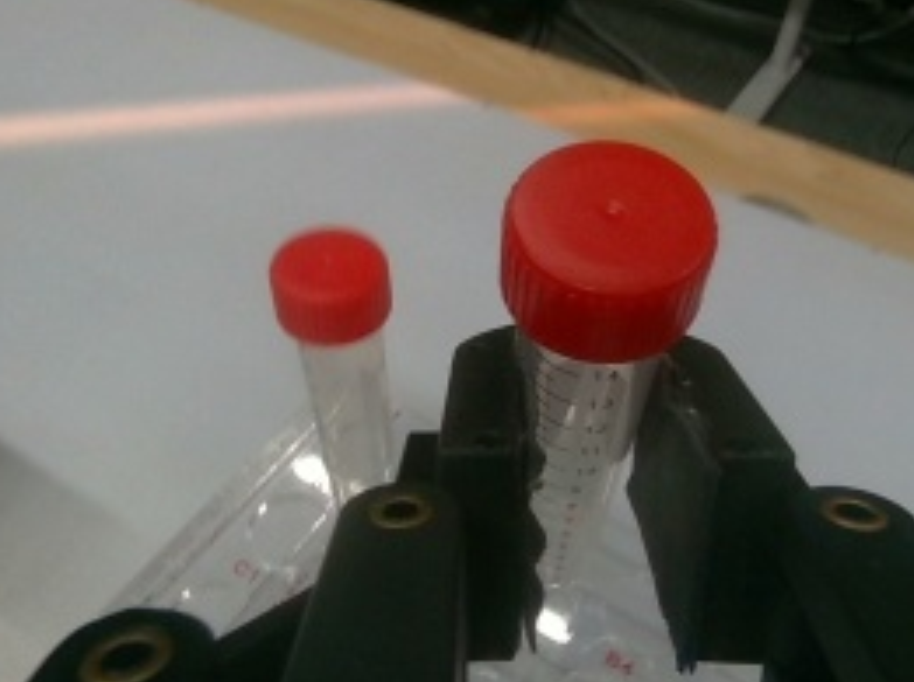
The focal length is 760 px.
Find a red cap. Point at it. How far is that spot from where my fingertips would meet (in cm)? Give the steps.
Where the fingertips would meet: at (566, 396), depth ≈ 11.2 cm
Red cap: at (607, 222), depth ≈ 5.9 cm
Forward = object depth - fingertip depth = 5.9 - 11.2 = -5.3 cm
Right of the fingertips ≈ -0.1 cm
Down from the fingertips ≈ -1.7 cm
Distance = sqrt(forward^2 + right^2 + down^2) = sqrt((-5.3)^2 + (-0.1)^2 + (-1.7)^2) = 5.6 cm
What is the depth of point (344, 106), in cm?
38.8
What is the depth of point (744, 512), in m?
0.07
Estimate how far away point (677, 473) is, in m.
0.08
